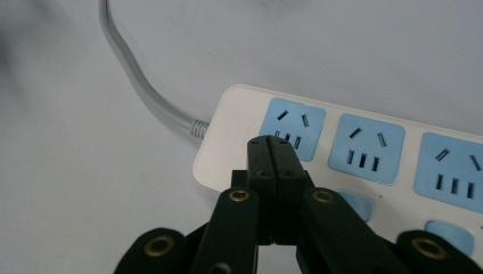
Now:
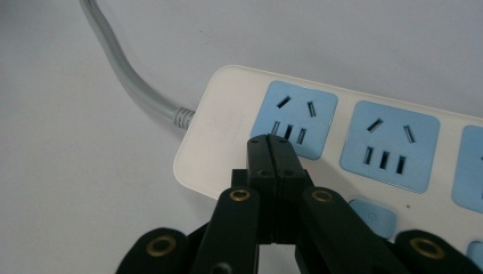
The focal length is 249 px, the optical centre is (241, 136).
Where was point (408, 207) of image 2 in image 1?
[381, 196]
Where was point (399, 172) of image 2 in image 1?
[374, 170]
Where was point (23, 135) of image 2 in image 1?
[56, 145]
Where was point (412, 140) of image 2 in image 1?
[384, 145]
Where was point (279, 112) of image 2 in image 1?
[279, 123]
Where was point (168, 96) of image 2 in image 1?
[183, 110]
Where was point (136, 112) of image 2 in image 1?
[156, 124]
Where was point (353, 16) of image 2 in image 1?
[340, 40]
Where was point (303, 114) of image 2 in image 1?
[298, 125]
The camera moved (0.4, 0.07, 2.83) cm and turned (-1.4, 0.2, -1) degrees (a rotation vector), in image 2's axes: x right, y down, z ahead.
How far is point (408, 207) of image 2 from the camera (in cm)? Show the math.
Match in image 1: (381, 196)
Lens distortion: small
Without the rotation = (381, 196) rotated by (1.4, -0.2, 1) degrees = (378, 192)
Shift in x = 378 - 408 = -30 px
Pixels from centre = 378 - 241 = 137 px
Depth = (focal length × move right - pixels from centre × move ahead) / shift = (249 × 0.4 - 137 × 2.83) / (-30) = (99.6 - 387.71) / (-30) = -288.11 / (-30) = 9.6 cm
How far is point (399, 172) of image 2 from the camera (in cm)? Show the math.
Match in image 1: (374, 170)
Lens distortion: small
Without the rotation = (374, 170) rotated by (1.4, -0.2, 1) degrees = (372, 166)
Shift in x = 372 - 399 = -27 px
Pixels from centre = 372 - 241 = 131 px
Depth = (focal length × move right - pixels from centre × move ahead) / shift = (249 × 0.4 - 131 × 2.83) / (-27) = (99.6 - 370.73) / (-27) = -271.13 / (-27) = 10.0 cm
